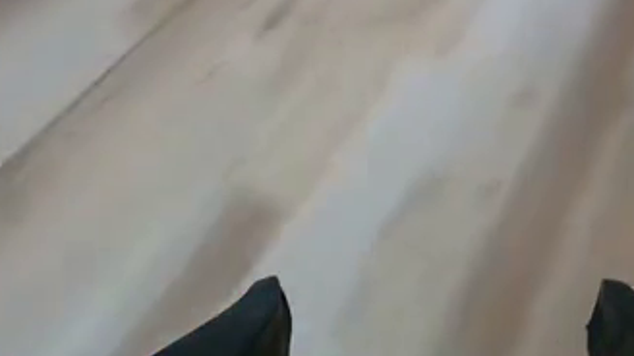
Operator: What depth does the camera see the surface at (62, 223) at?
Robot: 30.5 centimetres.
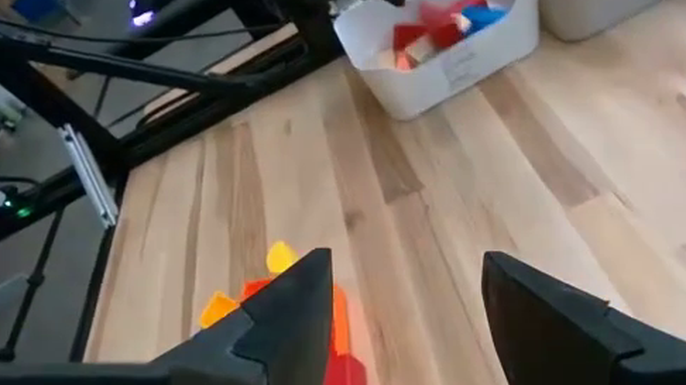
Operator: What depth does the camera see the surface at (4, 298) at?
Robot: 221.3 centimetres.
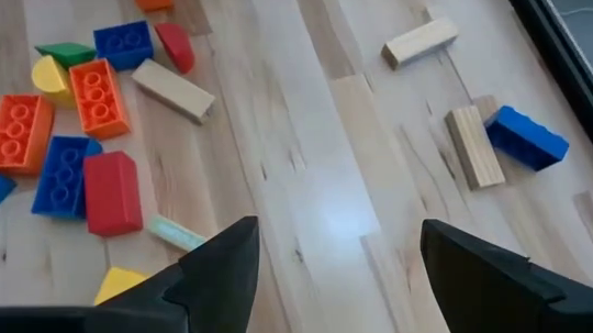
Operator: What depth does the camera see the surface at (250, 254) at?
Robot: 9.4 centimetres.
